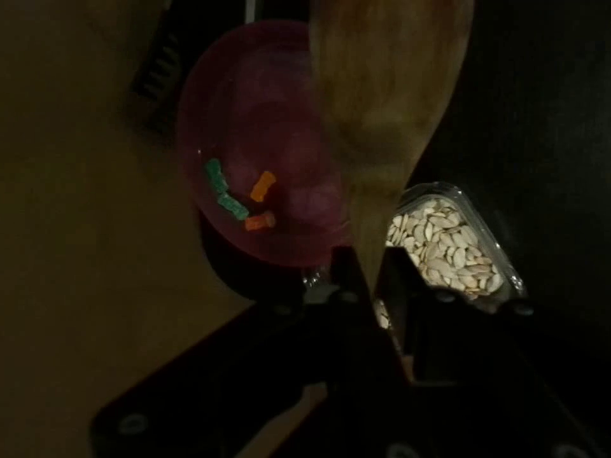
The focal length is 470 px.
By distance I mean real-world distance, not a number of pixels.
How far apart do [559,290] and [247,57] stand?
344mm

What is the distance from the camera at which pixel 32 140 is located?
377mm

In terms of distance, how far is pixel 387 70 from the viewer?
0.16 m

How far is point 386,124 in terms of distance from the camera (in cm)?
16.3

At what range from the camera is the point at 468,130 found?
432mm

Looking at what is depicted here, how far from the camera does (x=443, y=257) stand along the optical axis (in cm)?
45.1

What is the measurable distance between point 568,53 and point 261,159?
260 mm

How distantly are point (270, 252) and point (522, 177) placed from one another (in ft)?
0.76

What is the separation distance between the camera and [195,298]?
57.5 centimetres

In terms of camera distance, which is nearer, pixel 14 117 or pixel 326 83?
pixel 326 83

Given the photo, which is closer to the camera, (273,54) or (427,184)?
(273,54)

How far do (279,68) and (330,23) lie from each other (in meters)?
0.22

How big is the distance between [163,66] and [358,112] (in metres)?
0.34

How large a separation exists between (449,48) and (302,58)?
0.708 feet

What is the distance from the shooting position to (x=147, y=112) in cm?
50.9

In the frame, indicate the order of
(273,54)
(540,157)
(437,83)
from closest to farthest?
(437,83) < (273,54) < (540,157)

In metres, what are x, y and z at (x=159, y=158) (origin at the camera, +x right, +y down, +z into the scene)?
(-0.168, -0.081, 0.529)

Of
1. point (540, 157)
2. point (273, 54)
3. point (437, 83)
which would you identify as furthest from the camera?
point (540, 157)

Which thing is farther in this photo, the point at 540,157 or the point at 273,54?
the point at 540,157

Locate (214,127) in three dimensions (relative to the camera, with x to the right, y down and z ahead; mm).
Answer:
(-77, -86, 391)

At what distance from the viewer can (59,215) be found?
15.67 inches

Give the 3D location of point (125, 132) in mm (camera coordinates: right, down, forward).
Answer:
(-188, -100, 477)

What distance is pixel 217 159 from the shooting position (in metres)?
0.40
